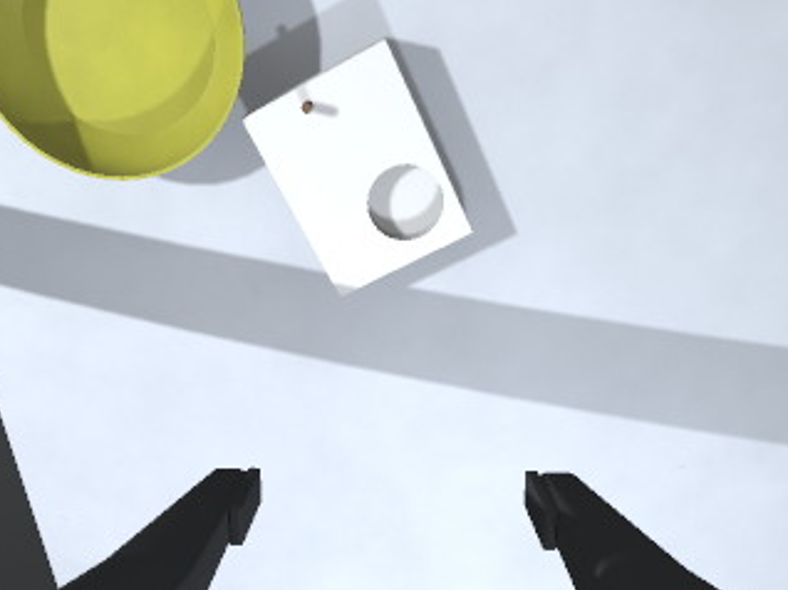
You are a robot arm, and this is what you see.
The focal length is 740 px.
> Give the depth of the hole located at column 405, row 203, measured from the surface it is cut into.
Approximately 1.1 cm
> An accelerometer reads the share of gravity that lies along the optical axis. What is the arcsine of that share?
Approximately 69°
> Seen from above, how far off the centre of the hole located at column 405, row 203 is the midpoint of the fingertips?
Approximately 2.3 cm
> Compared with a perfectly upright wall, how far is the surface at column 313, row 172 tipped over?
Approximately 90°
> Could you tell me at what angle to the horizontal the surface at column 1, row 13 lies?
Approximately 44°
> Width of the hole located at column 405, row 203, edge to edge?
Approximately 4.1 cm
